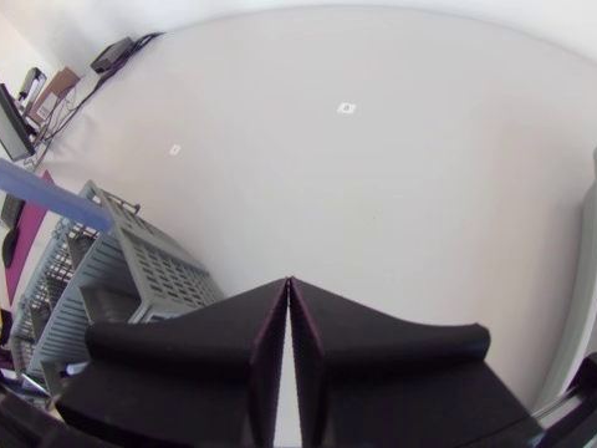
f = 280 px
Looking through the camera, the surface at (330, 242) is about 9 in away.
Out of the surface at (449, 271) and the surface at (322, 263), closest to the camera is the surface at (449, 271).
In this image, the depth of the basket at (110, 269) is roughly 8 in.
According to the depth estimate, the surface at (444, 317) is 7 in from the camera.
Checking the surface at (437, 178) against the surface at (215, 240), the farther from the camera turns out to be the surface at (215, 240).
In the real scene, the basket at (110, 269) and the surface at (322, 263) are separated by 7 in, point to point.
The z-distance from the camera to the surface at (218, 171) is 12 in.
